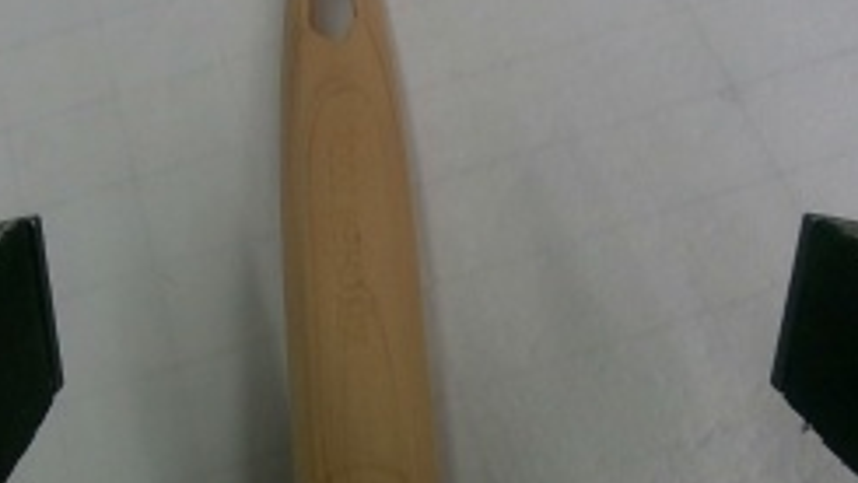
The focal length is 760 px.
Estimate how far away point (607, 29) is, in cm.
15.5
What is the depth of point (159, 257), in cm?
14.7
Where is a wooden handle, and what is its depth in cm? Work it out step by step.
Pixel: (355, 327)
Opposite edges: (284, 267), (413, 257)
Size in pixels = √((413 - 284)² + (267 - 257)²) = 129 px
True size ≈ 2.2 cm
Depth = focal length × true size / size in pixels = 760 × 2.2 / 129 = 13.0 cm
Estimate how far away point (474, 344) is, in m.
0.137
